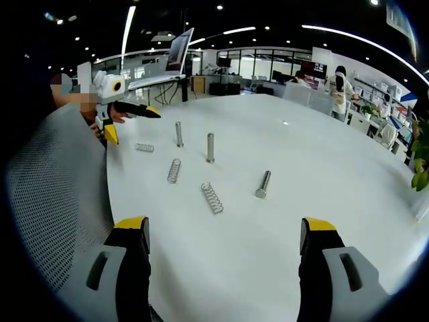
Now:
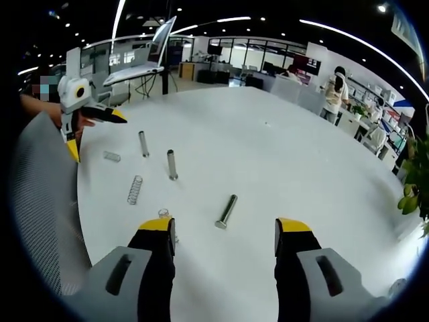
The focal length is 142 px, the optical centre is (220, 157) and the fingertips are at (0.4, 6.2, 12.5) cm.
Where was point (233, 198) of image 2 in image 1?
[267, 173]
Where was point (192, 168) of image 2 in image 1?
[225, 153]
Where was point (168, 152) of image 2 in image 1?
[208, 135]
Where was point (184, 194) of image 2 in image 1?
[222, 172]
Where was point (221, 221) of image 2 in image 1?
[261, 188]
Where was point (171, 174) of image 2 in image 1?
[209, 158]
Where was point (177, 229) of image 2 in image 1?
[221, 198]
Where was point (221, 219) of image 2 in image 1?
[261, 188]
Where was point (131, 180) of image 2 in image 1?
[168, 164]
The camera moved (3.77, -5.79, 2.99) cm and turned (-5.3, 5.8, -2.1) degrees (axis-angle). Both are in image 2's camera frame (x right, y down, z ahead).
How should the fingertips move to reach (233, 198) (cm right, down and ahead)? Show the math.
Same point in image 1: (267, 173)
Lens distortion: small
Without the rotation = (267, 173) rotated by (5.3, -5.8, 2.1) degrees = (251, 161)
Parallax in y = 161 - 198 = -37 px
Pixels from centre = 161 - 157 = 4 px
Depth = (focal length * move down - pixels from centre * move ahead) / parallax = (142 * (-5.79) - 4 * 2.99) / (-37) = (-822.18 - 11.96) / (-37) = -834.14 / (-37) = 22.5 cm
Right of the camera ≈ 2.1 cm
Down from the camera ≈ 6.7 cm
Offset = (right, down, depth) - fingertips = (2.1, 6.7, 22.5) - (0.4, 6.2, 12.5) = (1.7, 0.5, 10.0) cm
Between the fingers? no
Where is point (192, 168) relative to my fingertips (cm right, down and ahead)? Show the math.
Same point in image 1: (225, 153)
Lens distortion: small
Without the rotation = (225, 153) rotated by (5.3, -5.8, 2.1) degrees = (211, 140)
Parallax in y = 140 - 168 = -28 px
Pixels from centre = 140 - 157 = -17 px
Depth = (focal length * move down - pixels from centre * move ahead) / parallax = (142 * (-5.79) - (-17) * 2.99) / (-28) = (-822.18 - (-50.83)) / (-28) = -771.35 / (-28) = 27.5 cm
Right of the camera ≈ -5.5 cm
Down from the camera ≈ 2.0 cm
Offset = (right, down, depth) - fingertips = (-5.5, 2.0, 27.5) - (0.4, 6.2, 12.5) = (-5.9, -4.2, 15.0) cm
Between the fingers? no
